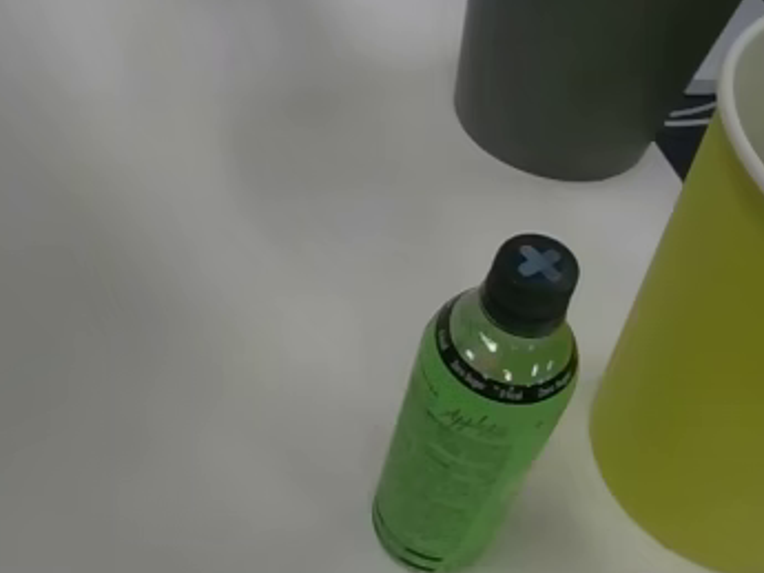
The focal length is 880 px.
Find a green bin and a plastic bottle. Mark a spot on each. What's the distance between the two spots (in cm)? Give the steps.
Green bin: pixel (742, 399), depth ≈ 36.6 cm
Plastic bottle: pixel (477, 421), depth ≈ 33.3 cm
Difference across the image ≈ 11.9 cm
Depth difference = 36.6 - 33.3 = 3.3 cm
Total distance = √(difference across the image² + depth difference²) = √(11.9² + 3.3²) = 12.3 cm
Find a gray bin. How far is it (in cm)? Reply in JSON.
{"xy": [610, 3], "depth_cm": 51.5}
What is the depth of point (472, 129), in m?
0.660
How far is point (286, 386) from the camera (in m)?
0.514
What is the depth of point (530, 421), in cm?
33.1
